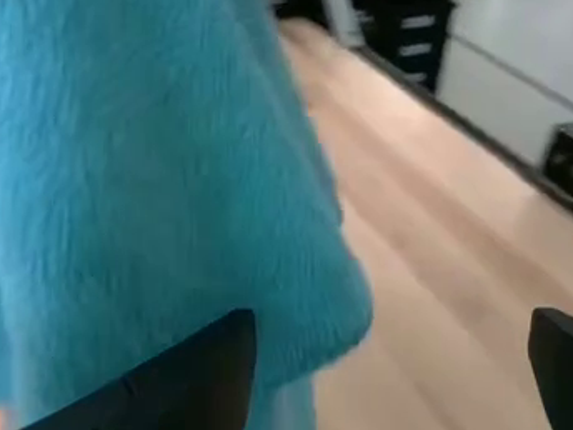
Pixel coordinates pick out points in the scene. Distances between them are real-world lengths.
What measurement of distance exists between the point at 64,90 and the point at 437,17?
75.9 centimetres

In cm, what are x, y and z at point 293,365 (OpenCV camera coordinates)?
(0.2, 3.2, 11.2)

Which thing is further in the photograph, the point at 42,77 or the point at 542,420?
the point at 542,420

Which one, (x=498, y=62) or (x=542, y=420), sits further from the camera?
(x=498, y=62)

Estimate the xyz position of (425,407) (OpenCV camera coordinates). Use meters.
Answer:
(0.068, 0.094, 0.254)

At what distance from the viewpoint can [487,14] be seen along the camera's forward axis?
3.19m

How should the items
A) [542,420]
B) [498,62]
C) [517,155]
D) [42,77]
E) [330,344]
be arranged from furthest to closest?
[498,62]
[517,155]
[542,420]
[330,344]
[42,77]

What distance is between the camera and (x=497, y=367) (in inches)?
10.61

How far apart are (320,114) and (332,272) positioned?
1.273ft

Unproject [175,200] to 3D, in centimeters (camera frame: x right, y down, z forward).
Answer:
(-2.0, -0.3, 10.3)

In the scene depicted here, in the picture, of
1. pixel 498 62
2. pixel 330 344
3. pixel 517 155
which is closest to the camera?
pixel 330 344

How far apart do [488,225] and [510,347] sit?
0.10 meters

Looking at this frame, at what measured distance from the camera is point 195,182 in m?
0.10

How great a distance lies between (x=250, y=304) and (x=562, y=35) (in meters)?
3.39

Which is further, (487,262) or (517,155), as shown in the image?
(517,155)

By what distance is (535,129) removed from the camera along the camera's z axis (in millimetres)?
2171

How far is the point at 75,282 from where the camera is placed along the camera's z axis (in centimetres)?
9.6

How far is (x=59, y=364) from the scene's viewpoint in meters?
0.10

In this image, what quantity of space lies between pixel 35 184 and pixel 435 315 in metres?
0.25

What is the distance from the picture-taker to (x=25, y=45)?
0.301ft

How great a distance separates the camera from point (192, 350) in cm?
8.6

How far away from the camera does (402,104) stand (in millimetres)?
502

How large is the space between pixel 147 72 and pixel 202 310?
45 millimetres
